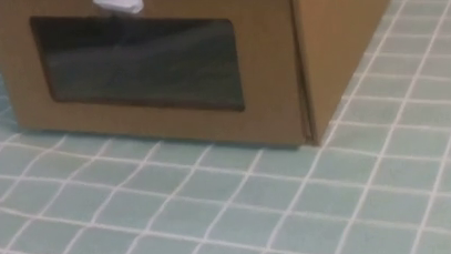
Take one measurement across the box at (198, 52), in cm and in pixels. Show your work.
Real size ≈ 34.2 cm
Edge pixels: (5, 79), (375, 28)
Size in pixels = √((375 − 5)² + (79 − 28)²) = 373 px
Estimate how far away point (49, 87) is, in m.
0.572
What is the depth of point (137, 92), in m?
0.550
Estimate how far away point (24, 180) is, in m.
0.556
